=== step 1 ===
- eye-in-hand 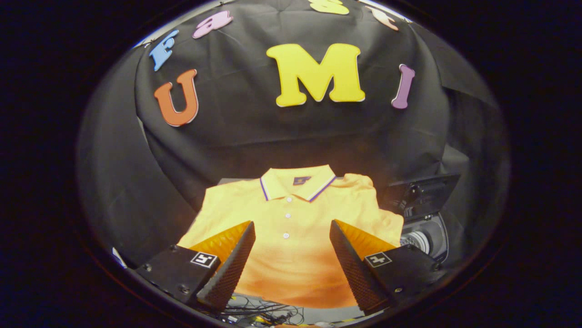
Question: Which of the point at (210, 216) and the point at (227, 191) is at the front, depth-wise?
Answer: The point at (210, 216).

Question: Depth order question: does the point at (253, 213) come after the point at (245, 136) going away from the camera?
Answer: No.

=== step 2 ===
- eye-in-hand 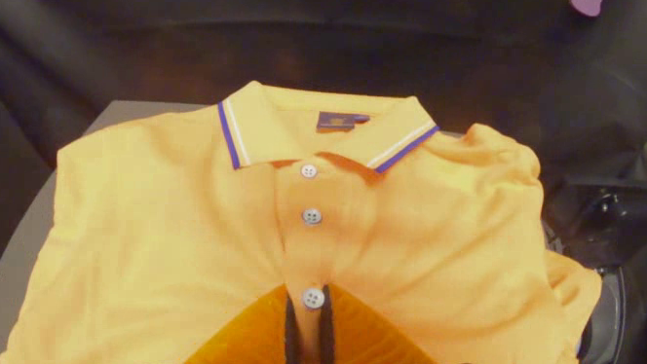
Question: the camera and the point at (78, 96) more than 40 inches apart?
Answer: No.

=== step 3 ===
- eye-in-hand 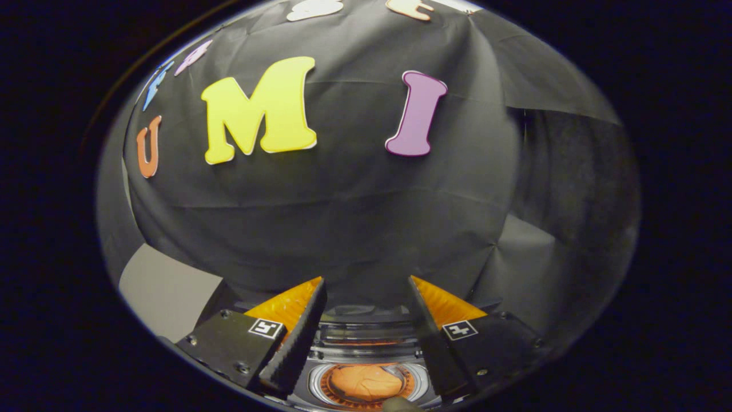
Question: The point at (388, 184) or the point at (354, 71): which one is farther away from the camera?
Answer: The point at (388, 184).

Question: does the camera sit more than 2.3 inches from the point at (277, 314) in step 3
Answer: Yes.

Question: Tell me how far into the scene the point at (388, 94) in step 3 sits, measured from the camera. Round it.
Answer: 15 inches.

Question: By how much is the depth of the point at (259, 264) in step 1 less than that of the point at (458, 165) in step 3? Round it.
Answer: 13 inches.

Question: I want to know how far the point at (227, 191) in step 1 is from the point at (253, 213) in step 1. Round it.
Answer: 3 inches.

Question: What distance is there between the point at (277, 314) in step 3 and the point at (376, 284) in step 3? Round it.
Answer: 27 inches.

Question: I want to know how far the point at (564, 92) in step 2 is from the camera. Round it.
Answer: 22 inches.

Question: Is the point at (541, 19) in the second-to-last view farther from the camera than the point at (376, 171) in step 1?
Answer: No.

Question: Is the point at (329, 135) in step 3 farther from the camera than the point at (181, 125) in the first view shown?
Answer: No.

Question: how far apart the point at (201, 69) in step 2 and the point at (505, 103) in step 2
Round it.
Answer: 26 inches.

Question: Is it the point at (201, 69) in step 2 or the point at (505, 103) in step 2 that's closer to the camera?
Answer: The point at (201, 69) in step 2.

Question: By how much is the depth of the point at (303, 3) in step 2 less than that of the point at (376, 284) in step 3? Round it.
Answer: 11 inches.

